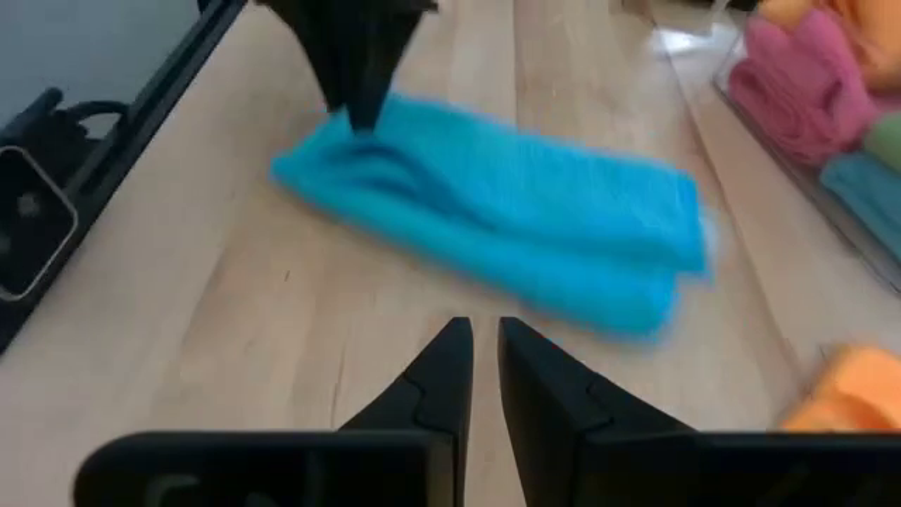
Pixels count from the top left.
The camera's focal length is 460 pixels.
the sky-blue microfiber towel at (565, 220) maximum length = 20.6 cm.
